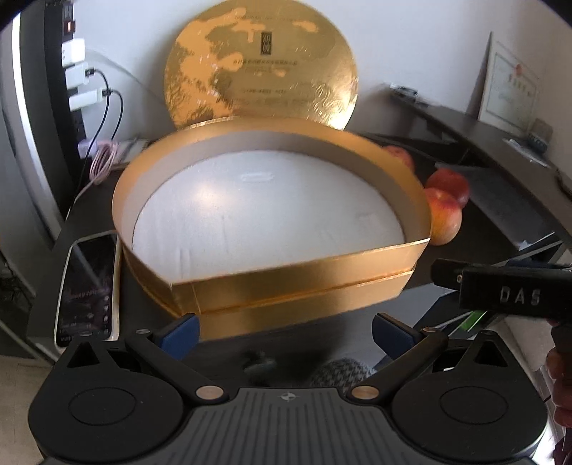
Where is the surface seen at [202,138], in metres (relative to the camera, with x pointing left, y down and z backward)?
(0.142, -0.180, -0.387)

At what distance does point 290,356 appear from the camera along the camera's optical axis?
14.02 inches

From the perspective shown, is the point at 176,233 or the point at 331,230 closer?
the point at 176,233

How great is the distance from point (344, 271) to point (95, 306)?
24.8cm

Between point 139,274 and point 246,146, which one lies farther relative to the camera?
point 246,146

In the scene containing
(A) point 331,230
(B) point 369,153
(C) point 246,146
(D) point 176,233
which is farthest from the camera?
(C) point 246,146

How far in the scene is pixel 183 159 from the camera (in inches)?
15.03

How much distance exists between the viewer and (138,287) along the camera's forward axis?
254 millimetres

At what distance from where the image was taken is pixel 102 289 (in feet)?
0.759

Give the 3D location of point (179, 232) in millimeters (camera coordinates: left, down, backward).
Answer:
(132, -21, -298)

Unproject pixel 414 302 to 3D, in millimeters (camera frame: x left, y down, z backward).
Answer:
(-171, 72, -335)

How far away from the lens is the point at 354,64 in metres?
0.423

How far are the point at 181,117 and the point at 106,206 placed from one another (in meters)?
0.200

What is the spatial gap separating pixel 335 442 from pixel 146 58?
0.629 meters

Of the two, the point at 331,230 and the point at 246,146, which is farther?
the point at 246,146

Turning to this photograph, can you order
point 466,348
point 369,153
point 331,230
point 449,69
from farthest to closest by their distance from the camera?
point 449,69 > point 369,153 > point 331,230 > point 466,348

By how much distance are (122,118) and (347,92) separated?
489 mm

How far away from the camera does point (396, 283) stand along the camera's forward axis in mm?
253

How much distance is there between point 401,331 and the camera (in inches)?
4.21

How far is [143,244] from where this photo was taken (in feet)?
0.912

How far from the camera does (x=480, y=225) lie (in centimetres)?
41.9

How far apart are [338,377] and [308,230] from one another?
8.55 inches

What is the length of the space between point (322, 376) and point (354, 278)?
213mm
